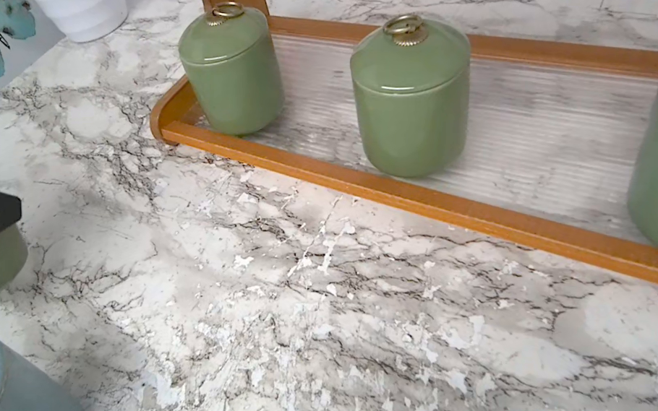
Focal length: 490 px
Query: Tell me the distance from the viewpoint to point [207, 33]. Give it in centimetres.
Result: The camera is 36.4cm from point [207, 33].
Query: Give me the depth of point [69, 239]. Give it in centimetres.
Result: Close to 39.8cm.
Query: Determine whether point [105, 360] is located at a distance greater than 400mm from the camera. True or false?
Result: False.
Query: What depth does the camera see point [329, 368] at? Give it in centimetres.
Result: It's 29.0cm away.
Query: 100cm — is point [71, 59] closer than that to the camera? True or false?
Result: True.
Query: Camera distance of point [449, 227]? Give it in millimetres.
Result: Maybe 339mm.
